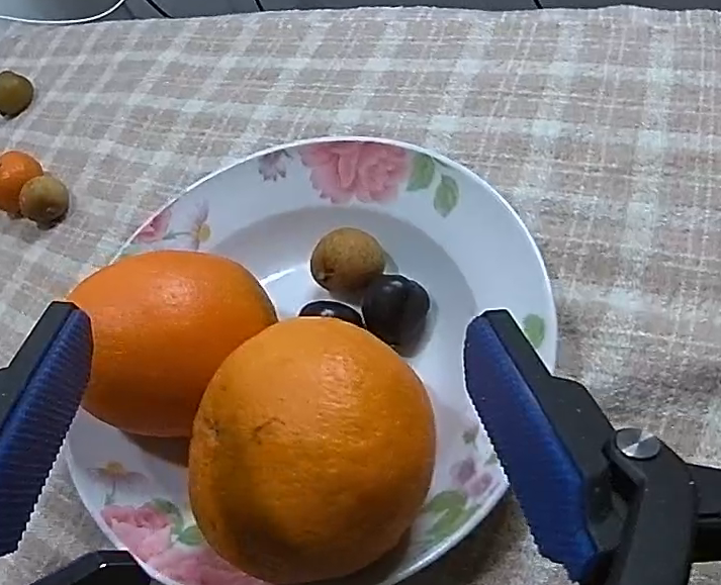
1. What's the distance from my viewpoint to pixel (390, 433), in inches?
5.5 inches.
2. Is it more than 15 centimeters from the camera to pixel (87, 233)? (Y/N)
Y.
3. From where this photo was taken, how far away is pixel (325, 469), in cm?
13.4 centimeters.
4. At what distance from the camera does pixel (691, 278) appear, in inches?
8.1 inches.
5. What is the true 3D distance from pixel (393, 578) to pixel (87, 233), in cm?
24.1 centimeters.
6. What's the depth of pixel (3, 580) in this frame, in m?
0.215 meters.
